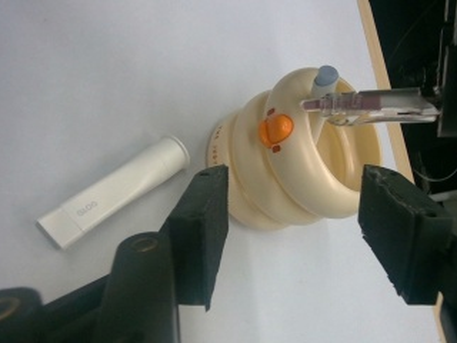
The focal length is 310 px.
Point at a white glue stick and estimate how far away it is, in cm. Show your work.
Location: (70, 220)
Endpoints: (50, 235), (183, 146)
Apparent size = √((183 − 50)² + (235 − 146)²) = 160 px
True size ≈ 8.7 cm
Distance from the camera = focal length × true size ÷ apparent size = 310 × 8.7 ÷ 160 = 16.9 cm
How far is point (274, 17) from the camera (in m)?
0.35
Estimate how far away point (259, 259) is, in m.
0.25
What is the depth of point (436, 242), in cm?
7.0
